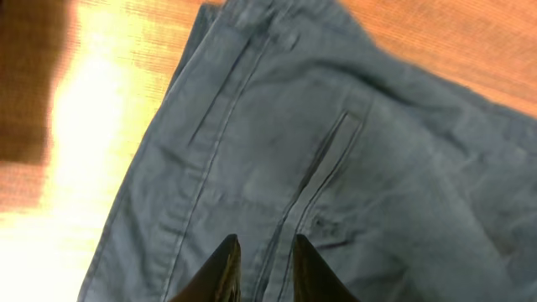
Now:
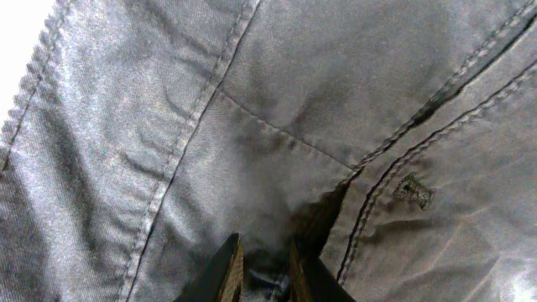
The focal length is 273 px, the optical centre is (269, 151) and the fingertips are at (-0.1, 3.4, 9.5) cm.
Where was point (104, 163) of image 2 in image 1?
[151, 229]
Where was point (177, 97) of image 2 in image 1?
[186, 191]
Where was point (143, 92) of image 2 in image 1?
[169, 191]
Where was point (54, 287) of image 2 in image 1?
[127, 295]
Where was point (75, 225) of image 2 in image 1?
[137, 264]
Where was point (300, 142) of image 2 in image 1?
[247, 201]
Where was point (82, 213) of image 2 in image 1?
[140, 257]
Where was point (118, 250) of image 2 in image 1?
[158, 276]
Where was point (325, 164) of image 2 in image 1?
[264, 212]
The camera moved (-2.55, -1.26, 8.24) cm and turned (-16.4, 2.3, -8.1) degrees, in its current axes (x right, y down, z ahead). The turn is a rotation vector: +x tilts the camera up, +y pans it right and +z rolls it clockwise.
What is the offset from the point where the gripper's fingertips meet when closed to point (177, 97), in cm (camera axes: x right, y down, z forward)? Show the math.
In image 1: (186, 191)
Lens distortion: small
Corrected for the turn = (186, 191) rotated by (16.4, -2.3, 8.1) degrees = (174, 99)
Disparity in x = 174 − 177 = -3 px, too small to triangulate
Estimated depth ≈ 8.0 cm
Right of the camera = (x − centre x) × depth ÷ focal length = (177 − 269) × 8.0 ÷ 273 = -2.7 cm
Down from the camera = (y − centre y) × depth ÷ focal length = (97 − 151) × 8.0 ÷ 273 = -1.6 cm
From the fingertips = (right, down, depth) − fingertips = (-2.7, -1.6, 8.0) − (-0.1, 3.4, 9.5) = (-2.6, -5.0, -1.5) cm
Is that point where the fingertips would close? no
